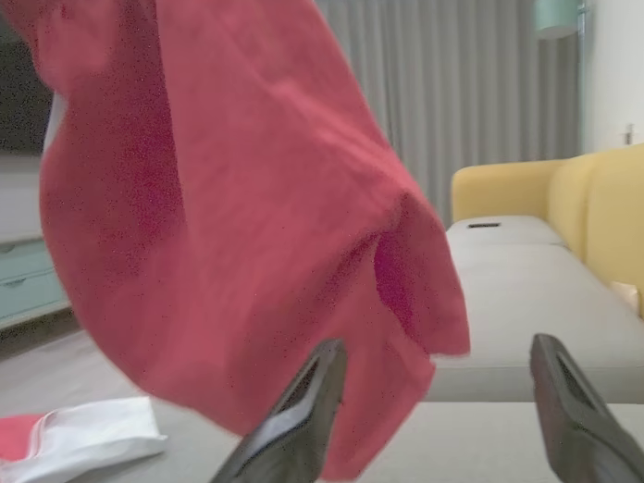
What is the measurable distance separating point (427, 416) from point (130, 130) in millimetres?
348

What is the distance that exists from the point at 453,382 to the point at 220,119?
564 millimetres

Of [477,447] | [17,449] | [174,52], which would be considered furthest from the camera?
[17,449]

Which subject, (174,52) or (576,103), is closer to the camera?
(174,52)

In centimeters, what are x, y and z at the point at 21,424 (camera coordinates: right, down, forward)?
(-30.5, 18.9, 51.3)

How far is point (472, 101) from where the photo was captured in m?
3.674

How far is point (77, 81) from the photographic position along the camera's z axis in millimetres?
221

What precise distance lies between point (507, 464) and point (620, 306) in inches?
25.14

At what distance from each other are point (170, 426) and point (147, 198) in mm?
346

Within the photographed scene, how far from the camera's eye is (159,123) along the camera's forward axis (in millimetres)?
235

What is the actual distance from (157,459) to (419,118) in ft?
12.271

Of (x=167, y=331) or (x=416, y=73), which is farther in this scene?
(x=416, y=73)

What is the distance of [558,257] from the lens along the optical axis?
1260 mm

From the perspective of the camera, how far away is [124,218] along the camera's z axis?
245 mm

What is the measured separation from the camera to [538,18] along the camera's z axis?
10.868ft

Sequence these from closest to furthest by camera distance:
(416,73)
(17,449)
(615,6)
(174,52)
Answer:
(174,52), (17,449), (615,6), (416,73)

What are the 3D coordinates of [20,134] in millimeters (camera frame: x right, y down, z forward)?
(-1489, -518, 2758)

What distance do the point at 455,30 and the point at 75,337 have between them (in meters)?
3.280

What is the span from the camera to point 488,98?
11.887 ft

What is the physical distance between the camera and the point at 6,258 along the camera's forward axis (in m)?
2.280

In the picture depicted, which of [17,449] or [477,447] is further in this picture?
[17,449]

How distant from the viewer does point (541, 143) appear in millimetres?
3522

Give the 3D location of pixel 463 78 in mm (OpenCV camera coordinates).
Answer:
(1114, -1295, 3675)
